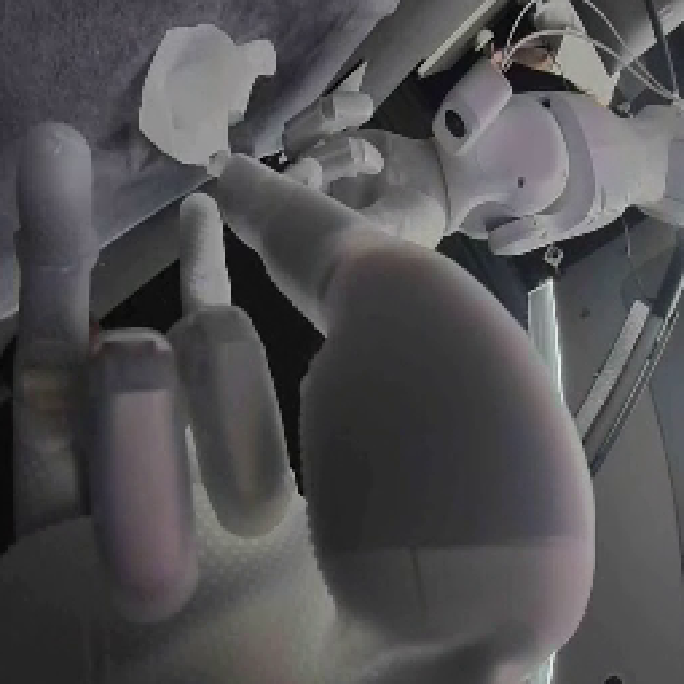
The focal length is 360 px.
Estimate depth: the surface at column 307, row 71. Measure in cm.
It's 25.8 cm away.
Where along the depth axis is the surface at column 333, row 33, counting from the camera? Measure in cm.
Somewhere near 23.4 cm.
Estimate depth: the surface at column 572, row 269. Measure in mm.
Estimated at 2496 mm.
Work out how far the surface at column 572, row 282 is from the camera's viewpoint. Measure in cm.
That's 243.9 cm.
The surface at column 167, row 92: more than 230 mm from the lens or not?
no
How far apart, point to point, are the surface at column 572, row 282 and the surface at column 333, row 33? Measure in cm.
Somewhere around 281.9 cm.
